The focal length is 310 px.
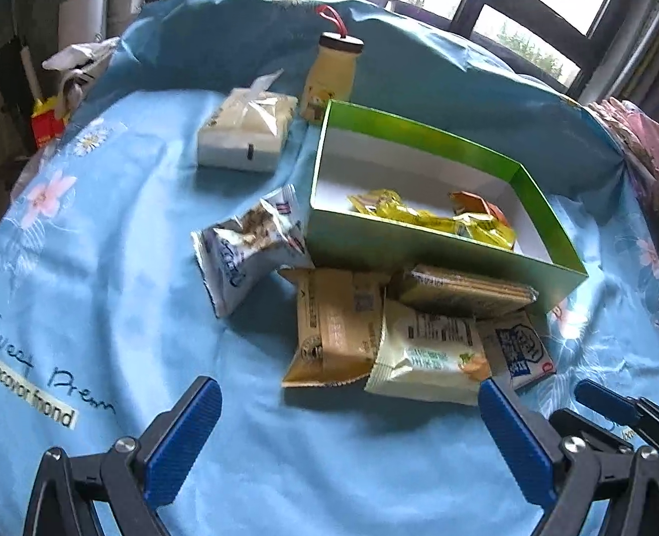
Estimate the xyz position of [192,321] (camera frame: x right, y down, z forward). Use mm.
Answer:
(-94, 35, 193)

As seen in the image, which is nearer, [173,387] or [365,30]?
[173,387]

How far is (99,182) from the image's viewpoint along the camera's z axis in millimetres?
253

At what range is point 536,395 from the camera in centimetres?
20.3

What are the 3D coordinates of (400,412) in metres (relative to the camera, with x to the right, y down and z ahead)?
(0.045, 0.094, 0.182)

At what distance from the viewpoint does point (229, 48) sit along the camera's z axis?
0.435 m

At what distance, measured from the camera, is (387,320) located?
0.199m

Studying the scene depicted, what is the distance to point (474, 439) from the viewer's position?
0.572 feet

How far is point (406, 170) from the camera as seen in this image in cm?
37.7

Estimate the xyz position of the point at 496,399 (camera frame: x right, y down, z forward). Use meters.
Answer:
(0.056, 0.044, 0.086)

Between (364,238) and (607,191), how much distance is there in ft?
2.325

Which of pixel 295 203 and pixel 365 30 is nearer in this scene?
pixel 295 203

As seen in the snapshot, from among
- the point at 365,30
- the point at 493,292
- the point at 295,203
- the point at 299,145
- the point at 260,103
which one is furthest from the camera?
the point at 365,30

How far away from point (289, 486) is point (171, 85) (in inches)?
24.09

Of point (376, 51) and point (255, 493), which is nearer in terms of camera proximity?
point (255, 493)

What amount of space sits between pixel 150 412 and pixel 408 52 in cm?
60.3

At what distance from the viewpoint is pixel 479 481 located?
15.3 centimetres

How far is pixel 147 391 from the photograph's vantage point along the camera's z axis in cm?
15.2

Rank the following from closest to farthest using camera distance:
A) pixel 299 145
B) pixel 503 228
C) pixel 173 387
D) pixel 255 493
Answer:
pixel 255 493
pixel 173 387
pixel 503 228
pixel 299 145

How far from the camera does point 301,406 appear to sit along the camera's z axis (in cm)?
17.3

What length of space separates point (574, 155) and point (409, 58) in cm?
41.6

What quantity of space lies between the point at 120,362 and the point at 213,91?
449 millimetres

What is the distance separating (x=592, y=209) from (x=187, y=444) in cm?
77.2
